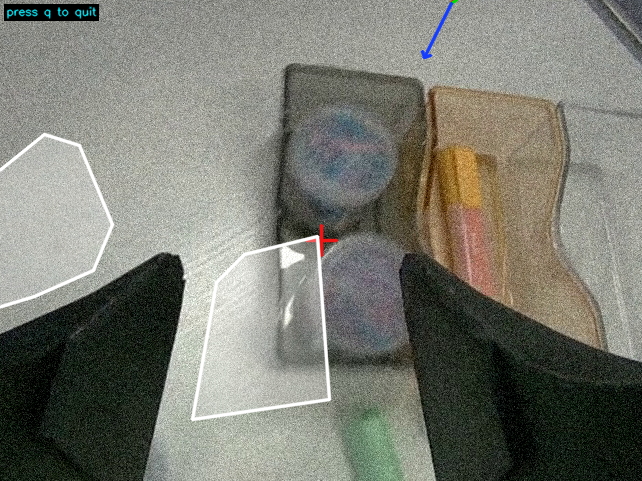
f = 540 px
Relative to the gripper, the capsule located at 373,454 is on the right.
